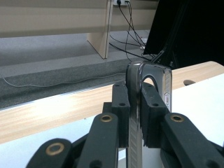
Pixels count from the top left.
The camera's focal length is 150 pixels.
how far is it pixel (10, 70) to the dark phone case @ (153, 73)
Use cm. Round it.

168 cm

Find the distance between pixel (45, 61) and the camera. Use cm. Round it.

166 cm

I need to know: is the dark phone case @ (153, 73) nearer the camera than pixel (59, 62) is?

yes

